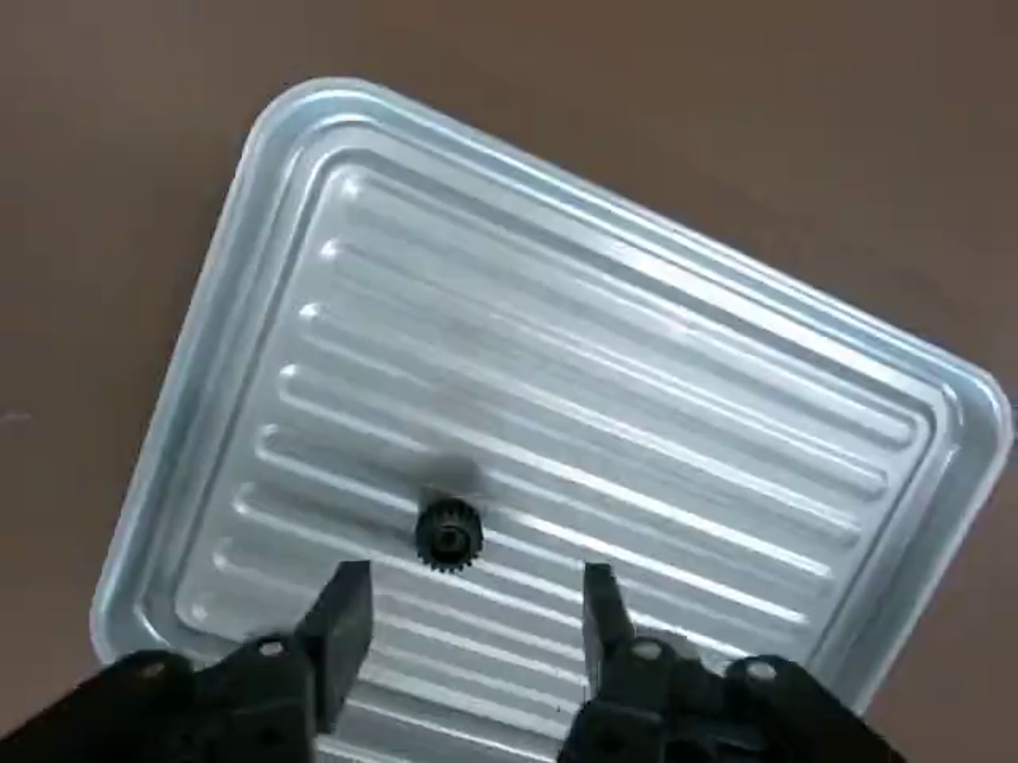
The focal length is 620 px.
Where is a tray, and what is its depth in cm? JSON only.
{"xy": [317, 143], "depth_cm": 17.1}
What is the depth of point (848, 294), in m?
0.203
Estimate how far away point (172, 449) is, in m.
0.181
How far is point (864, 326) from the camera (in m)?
0.199
